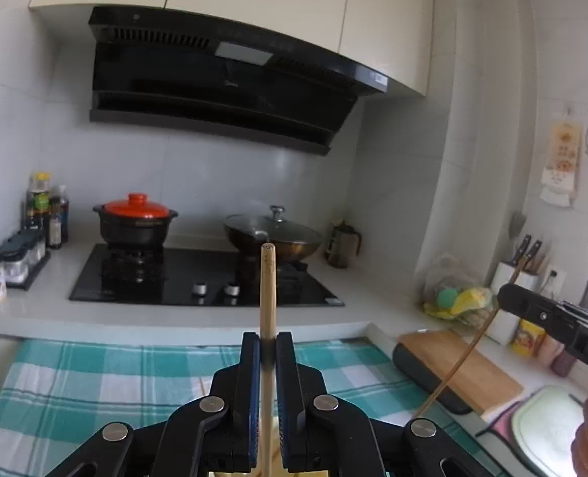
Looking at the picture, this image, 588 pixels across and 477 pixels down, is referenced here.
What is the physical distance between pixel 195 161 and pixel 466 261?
103.9 centimetres

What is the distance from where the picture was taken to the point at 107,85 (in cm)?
75.2

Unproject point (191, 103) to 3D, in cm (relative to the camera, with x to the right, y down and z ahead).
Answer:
(-32.1, -44.1, 91.3)

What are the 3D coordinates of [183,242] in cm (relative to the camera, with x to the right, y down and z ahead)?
(-41.2, 1.1, 112.9)

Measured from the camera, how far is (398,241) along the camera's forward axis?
1083mm

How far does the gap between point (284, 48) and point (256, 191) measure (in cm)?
59.3

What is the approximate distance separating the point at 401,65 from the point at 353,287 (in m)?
0.789

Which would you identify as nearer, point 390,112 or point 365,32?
point 365,32

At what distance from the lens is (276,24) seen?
27.71 inches

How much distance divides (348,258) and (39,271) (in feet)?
3.694

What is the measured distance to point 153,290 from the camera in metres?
0.730

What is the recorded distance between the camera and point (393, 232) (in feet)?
3.636

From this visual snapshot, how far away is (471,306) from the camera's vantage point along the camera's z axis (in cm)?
84.1

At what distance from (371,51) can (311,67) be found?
202 millimetres

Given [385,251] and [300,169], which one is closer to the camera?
[385,251]

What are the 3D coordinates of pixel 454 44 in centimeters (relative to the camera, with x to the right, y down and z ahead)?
(57.1, -68.0, 83.8)

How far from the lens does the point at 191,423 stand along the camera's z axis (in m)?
0.065

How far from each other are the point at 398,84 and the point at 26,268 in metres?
1.244

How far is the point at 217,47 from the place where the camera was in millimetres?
753

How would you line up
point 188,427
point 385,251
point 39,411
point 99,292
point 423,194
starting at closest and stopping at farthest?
point 188,427, point 39,411, point 99,292, point 423,194, point 385,251

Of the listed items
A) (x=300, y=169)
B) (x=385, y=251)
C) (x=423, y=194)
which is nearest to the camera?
(x=423, y=194)

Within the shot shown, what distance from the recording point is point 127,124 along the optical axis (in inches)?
37.15

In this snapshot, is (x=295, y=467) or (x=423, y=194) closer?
(x=295, y=467)
